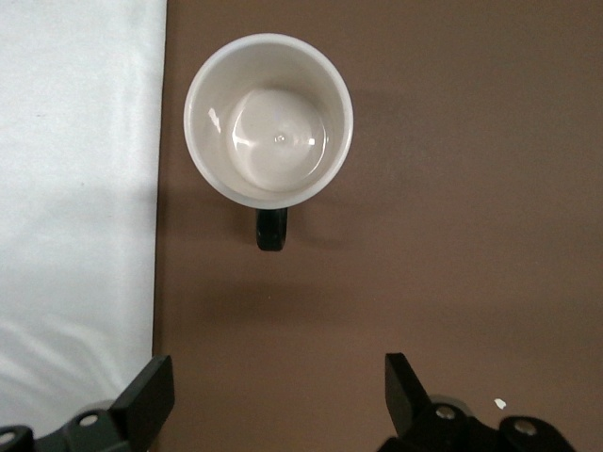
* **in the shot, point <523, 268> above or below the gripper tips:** Above.
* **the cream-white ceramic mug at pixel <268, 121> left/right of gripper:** Left.
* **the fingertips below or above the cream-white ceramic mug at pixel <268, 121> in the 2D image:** Below.
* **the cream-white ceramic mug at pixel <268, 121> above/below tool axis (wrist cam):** Up 12.7 cm.
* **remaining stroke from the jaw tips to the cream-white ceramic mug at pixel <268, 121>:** 13.5 cm.
